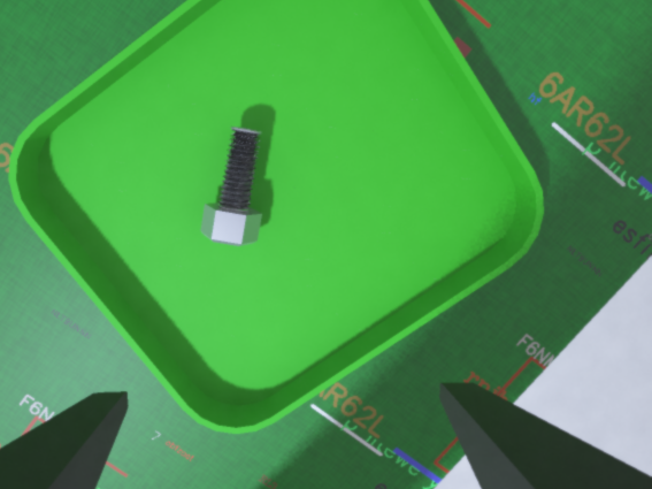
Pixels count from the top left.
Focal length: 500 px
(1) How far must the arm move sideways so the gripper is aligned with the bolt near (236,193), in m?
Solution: Approximately 0.026 m left.
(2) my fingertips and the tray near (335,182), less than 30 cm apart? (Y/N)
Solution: Y.
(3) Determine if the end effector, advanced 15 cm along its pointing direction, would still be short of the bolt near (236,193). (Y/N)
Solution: Y.
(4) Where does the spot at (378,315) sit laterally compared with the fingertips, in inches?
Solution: Estimate: 2.6 in right.
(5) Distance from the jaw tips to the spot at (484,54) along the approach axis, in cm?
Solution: The spot at (484,54): 22.6 cm.
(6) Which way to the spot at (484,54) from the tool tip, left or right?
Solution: Pretty sure it's right.
